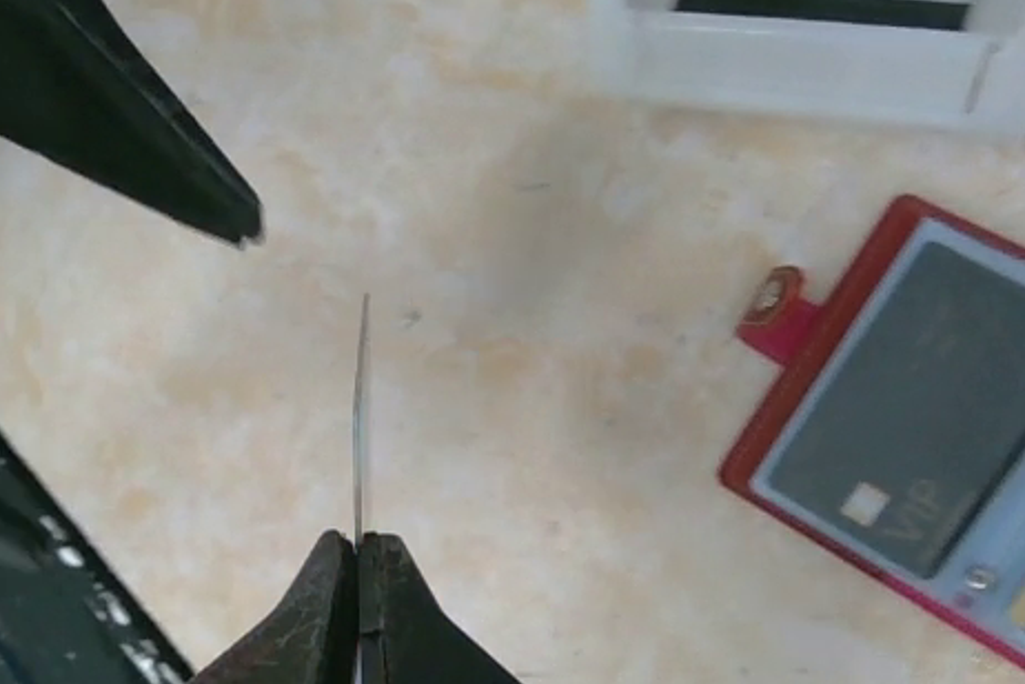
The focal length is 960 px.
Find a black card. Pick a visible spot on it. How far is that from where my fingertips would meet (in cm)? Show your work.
Where the fingertips would meet: pixel (365, 547), depth ≈ 14.9 cm
Black card: pixel (928, 409), depth ≈ 27.7 cm
Forward = object depth - fingertip depth = 27.7 - 14.9 = 12.8 cm
Right of the fingertips ≈ 16.0 cm
Down from the fingertips ≈ -2.2 cm
Total distance = sqrt(forward^2 + right^2 + down^2) = sqrt(12.8^2 + 16.0^2 + (-2.2)^2) = 20.6 cm
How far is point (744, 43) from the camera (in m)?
0.270
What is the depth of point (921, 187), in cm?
28.9
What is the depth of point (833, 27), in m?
0.259
